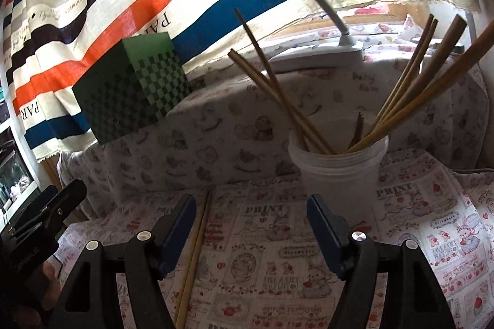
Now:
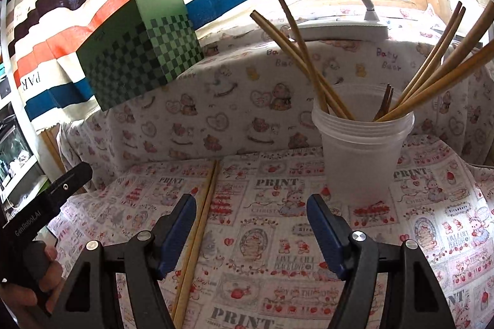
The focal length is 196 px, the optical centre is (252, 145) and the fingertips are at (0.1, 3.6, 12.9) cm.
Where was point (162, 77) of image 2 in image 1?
[152, 116]
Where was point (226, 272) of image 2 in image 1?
[219, 293]
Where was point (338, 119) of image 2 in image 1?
[311, 154]
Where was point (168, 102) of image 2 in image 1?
[160, 137]
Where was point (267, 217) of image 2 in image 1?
[255, 242]
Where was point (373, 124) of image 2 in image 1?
[342, 155]
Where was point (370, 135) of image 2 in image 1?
[343, 166]
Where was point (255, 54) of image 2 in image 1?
[236, 90]
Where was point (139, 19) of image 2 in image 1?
[128, 61]
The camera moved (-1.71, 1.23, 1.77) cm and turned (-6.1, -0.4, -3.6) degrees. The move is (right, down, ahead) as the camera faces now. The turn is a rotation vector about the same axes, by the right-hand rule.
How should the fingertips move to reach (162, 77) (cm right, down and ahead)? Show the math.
Same point in image 1: (152, 116)
Lens distortion: too large to triangulate
Depth: about 22.3 cm
Right of the camera: about -11.6 cm
Down from the camera: about -8.8 cm
Offset = (right, down, depth) - fingertips = (-11.6, -8.8, 22.3) - (0.1, 3.6, 12.9) = (-11.7, -12.4, 9.4) cm
Between the fingers? no
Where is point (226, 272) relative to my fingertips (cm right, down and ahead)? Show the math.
Same point in image 1: (219, 293)
Lens distortion: too large to triangulate
Depth: about 15.4 cm
Right of the camera: about -2.4 cm
Down from the camera: about 11.9 cm
Offset = (right, down, depth) - fingertips = (-2.4, 11.9, 15.4) - (0.1, 3.6, 12.9) = (-2.5, 8.3, 2.5) cm
Between the fingers? no
